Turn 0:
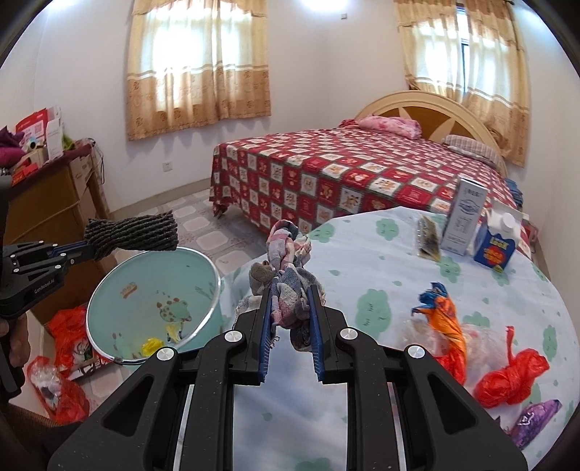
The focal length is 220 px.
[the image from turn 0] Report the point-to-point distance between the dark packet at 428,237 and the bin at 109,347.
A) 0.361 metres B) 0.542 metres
B)
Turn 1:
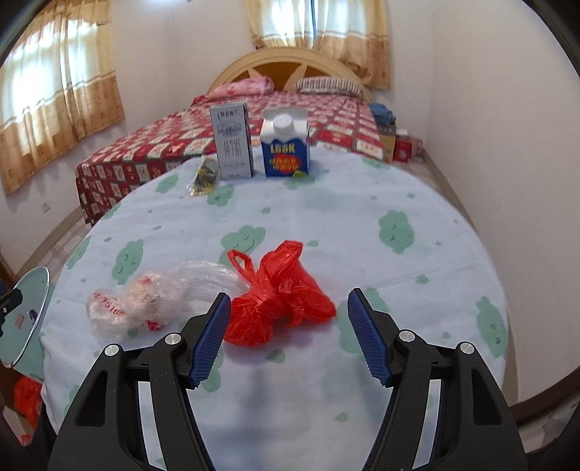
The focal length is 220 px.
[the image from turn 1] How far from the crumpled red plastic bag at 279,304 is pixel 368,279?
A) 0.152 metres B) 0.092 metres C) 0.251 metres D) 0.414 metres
B)
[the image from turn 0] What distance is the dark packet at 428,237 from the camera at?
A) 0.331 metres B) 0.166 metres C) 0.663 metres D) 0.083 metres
A)
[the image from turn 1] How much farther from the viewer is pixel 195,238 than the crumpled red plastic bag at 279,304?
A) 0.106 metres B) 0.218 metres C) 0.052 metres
A)
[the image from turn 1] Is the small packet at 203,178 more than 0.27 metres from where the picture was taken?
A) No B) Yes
B)
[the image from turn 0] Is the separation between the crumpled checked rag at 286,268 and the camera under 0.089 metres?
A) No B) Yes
A)
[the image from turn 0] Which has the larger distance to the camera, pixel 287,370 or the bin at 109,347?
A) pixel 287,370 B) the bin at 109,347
B)
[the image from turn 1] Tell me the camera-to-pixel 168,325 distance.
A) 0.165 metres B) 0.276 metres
A)
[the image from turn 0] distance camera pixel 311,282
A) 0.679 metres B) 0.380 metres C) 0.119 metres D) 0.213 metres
C)
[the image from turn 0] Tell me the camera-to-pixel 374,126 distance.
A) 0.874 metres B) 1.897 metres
B)
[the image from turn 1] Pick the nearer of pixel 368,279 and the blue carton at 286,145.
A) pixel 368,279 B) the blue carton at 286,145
A)
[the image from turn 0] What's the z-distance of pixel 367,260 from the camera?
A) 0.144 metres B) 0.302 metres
B)
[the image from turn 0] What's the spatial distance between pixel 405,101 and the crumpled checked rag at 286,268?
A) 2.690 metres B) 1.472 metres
A)
